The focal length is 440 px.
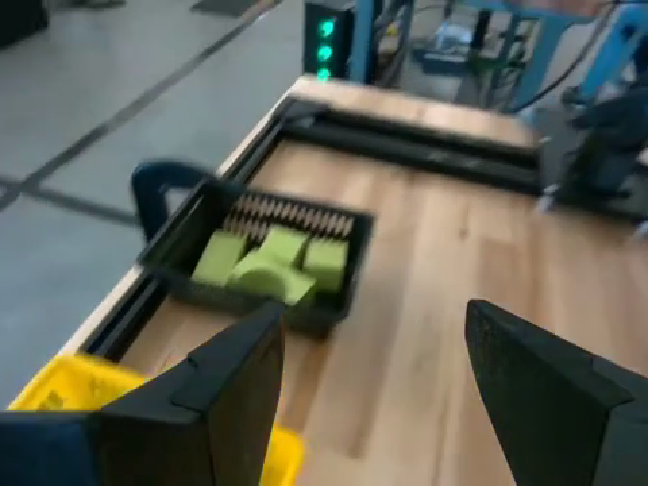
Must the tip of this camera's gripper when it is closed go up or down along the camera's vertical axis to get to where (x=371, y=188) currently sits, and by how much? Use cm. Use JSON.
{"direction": "up", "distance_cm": 8.0}

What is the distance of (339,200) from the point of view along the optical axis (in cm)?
46.2

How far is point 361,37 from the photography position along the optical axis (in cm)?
145.4

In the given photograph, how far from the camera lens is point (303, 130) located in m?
0.528

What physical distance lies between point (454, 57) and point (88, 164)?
189.4cm

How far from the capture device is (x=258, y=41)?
10.118 feet

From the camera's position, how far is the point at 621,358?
0.335 m

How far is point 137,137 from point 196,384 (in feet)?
7.553

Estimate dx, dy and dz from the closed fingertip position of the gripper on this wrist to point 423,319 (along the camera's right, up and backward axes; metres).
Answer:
(0.067, -0.043, -0.247)

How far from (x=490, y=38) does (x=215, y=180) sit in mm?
2727

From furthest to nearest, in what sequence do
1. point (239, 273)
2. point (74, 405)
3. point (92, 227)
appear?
point (92, 227) > point (239, 273) > point (74, 405)

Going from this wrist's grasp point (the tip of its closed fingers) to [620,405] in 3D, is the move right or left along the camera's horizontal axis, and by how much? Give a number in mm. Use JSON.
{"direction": "right", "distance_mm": 25}

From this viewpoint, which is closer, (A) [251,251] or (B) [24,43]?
(A) [251,251]

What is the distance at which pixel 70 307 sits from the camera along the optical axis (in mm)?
1368

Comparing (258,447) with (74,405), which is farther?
(74,405)

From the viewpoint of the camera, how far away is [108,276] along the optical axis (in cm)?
146.7

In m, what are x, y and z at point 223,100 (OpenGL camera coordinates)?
(-0.552, 0.785, -2.436)

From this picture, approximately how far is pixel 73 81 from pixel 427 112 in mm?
2586

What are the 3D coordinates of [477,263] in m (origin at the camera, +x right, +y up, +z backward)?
(0.144, -0.020, -0.404)

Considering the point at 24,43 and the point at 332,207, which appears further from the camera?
the point at 24,43

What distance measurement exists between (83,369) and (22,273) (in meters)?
1.480

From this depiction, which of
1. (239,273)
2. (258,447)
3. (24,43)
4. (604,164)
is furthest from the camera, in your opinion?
(24,43)

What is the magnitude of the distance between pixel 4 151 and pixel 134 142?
54.5 centimetres

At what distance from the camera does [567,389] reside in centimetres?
6.5

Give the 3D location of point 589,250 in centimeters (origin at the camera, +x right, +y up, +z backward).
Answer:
(26.4, -0.7, -42.2)

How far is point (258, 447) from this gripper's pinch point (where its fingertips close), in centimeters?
4.2

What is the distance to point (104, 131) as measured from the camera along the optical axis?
2147mm
